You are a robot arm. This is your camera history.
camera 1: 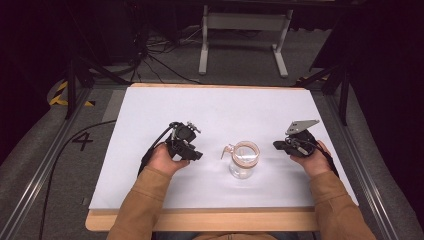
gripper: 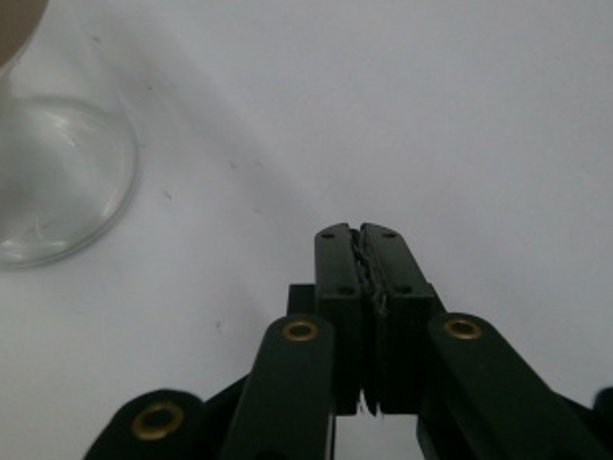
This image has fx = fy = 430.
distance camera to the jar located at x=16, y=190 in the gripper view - 16 cm.
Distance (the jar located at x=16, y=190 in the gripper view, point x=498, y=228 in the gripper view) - 19 cm.
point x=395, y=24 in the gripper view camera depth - 21 cm.
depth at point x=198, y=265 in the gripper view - 16 cm.
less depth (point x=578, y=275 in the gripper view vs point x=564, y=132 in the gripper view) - Point x=578, y=275 in the gripper view.
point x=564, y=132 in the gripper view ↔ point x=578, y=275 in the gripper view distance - 7 cm.
